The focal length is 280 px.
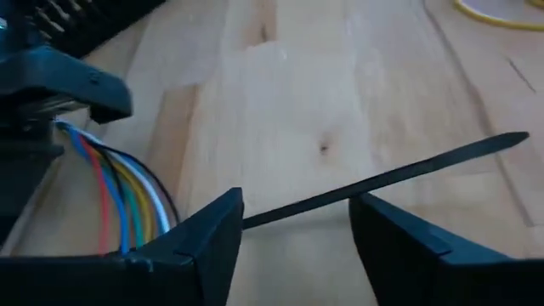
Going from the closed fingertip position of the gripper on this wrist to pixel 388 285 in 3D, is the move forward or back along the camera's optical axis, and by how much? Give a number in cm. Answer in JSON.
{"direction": "back", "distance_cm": 3.3}

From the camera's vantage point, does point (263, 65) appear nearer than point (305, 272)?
No

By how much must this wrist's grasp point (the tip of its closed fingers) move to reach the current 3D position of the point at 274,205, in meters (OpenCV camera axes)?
(-0.009, 0.005, 0.017)

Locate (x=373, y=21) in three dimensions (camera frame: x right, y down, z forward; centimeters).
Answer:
(6.1, -7.9, 16.4)

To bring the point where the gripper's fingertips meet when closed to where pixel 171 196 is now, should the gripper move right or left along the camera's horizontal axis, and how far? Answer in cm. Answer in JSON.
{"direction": "left", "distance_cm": 6.5}

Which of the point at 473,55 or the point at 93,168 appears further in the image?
the point at 93,168

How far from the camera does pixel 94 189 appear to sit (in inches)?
6.78

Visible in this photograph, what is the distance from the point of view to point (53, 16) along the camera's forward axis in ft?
0.830

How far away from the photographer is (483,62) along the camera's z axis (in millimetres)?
126

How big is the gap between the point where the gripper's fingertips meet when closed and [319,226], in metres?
0.016

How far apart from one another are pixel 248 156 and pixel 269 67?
64 millimetres

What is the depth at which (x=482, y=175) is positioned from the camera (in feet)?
0.339

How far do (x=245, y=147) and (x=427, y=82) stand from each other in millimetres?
95

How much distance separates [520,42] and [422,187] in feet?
0.281

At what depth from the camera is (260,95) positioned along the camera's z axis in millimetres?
164

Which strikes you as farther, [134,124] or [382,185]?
[134,124]

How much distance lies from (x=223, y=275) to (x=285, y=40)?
0.507 feet

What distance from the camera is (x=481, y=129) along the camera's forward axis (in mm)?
112

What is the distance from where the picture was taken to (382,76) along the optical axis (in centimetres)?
14.2

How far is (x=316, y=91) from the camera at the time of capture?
0.151 metres

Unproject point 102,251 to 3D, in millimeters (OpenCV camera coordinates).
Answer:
(-90, 52, 145)

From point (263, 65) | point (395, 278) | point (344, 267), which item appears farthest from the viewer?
point (263, 65)

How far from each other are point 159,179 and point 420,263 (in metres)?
0.137

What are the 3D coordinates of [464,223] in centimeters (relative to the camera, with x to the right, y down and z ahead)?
(6.9, 2.5, 9.8)

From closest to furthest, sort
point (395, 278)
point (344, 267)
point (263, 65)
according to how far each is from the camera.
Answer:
point (395, 278) → point (344, 267) → point (263, 65)

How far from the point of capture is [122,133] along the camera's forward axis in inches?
7.52

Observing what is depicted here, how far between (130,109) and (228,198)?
96mm
